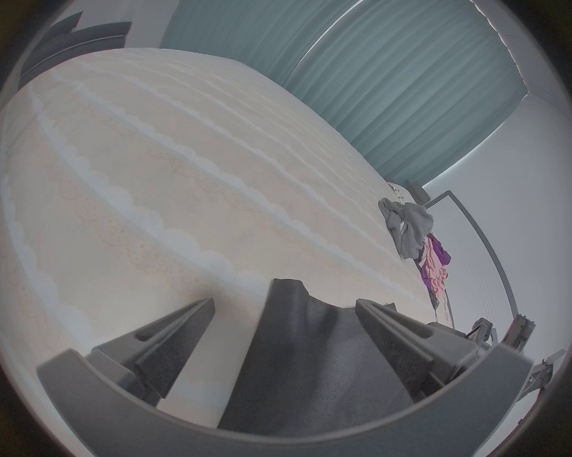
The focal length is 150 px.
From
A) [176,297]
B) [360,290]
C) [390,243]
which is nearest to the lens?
[176,297]

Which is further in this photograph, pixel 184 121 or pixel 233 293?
pixel 184 121

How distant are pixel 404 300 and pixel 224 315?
339 millimetres

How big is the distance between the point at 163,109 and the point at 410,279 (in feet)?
1.94

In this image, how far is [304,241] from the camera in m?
0.16

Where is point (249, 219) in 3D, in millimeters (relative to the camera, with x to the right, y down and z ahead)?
(-31, -9, 132)

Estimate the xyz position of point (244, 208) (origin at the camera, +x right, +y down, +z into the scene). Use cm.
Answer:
(-3.6, -1.9, 13.4)

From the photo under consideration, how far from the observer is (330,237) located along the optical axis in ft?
0.63

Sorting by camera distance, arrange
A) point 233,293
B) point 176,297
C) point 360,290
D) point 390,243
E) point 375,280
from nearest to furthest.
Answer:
point 176,297 → point 233,293 → point 360,290 → point 375,280 → point 390,243

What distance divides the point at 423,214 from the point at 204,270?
0.55m

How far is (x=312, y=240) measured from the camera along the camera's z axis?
6.55 inches

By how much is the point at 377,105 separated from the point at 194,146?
5.016 ft

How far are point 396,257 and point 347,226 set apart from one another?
206 millimetres

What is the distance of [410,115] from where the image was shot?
2.987 feet

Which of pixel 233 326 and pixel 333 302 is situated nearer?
pixel 233 326

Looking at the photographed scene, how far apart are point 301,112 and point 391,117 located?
1.06 meters

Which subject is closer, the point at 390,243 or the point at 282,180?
the point at 282,180

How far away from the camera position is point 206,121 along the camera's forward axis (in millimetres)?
165

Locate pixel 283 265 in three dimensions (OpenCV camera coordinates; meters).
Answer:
(-0.002, 0.031, 0.128)

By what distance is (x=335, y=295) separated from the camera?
0.15 m

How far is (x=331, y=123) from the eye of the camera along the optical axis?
1.19 m

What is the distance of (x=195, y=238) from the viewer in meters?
0.10

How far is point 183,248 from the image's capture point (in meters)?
0.09
